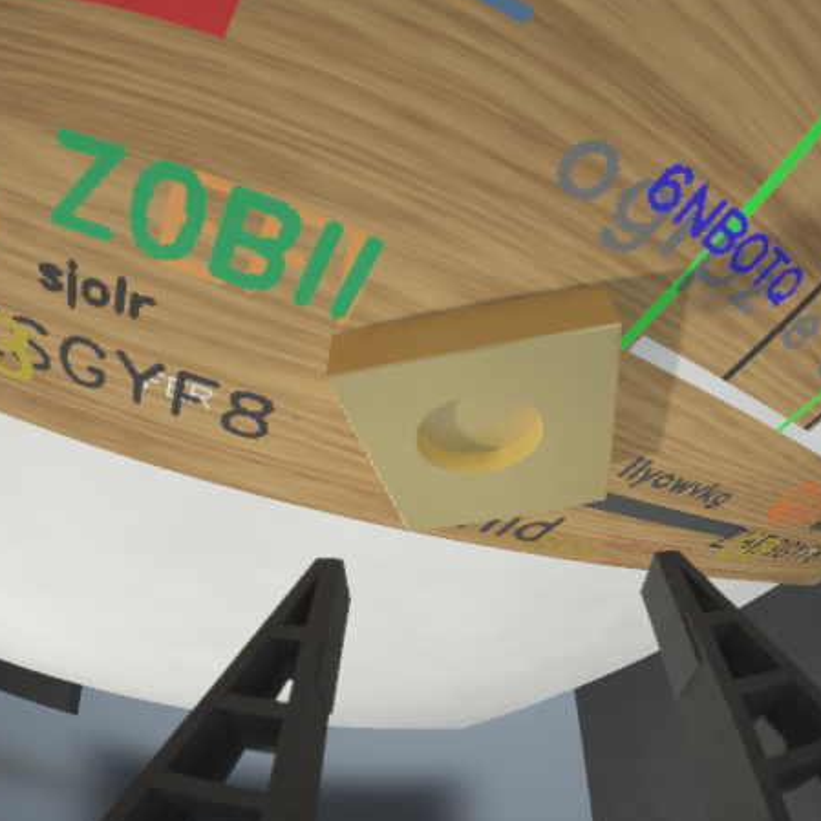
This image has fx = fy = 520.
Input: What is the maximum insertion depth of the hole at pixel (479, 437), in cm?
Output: 0.7 centimetres.
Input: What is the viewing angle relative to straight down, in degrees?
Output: 49 degrees.
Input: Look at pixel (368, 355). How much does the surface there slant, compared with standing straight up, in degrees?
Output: 0 degrees.
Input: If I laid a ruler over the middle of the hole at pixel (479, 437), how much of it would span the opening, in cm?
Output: 3.0 centimetres.
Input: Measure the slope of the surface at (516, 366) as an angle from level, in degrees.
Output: 0 degrees.
